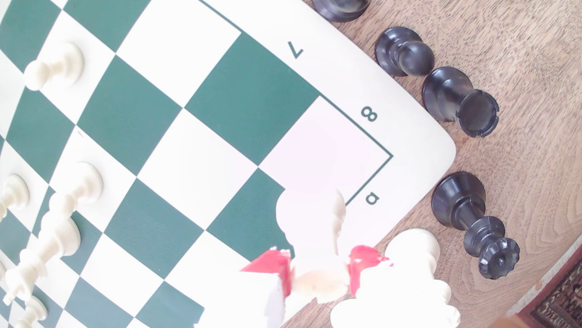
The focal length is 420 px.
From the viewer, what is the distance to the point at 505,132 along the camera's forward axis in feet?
0.509

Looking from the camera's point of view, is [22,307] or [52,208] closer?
[52,208]

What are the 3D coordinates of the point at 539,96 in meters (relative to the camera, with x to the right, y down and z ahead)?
(0.105, -0.029, 0.149)

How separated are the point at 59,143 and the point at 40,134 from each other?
0.013m

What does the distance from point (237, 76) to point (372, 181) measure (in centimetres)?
6.6

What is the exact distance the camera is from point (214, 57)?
14.8 centimetres

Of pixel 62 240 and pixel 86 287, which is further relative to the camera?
pixel 86 287

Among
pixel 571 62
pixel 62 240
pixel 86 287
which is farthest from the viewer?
pixel 86 287

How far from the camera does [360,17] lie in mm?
143

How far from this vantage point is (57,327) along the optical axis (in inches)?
7.98

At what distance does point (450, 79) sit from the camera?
13.8 centimetres

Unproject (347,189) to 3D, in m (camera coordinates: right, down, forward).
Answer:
(0.022, 0.010, 0.164)

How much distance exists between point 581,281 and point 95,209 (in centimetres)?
116.6

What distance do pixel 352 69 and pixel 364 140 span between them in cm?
2.8

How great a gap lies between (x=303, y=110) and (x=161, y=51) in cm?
5.9

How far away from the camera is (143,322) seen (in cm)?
19.4

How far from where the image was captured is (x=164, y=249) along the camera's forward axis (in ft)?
0.580

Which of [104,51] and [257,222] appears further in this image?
[257,222]

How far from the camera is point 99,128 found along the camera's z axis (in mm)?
158

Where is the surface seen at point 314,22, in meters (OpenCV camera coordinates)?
(0.008, -0.050, 0.143)

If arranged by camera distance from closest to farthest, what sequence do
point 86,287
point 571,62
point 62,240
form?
point 571,62
point 62,240
point 86,287

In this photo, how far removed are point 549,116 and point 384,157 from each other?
7.9cm

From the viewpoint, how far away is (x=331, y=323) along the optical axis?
187 millimetres
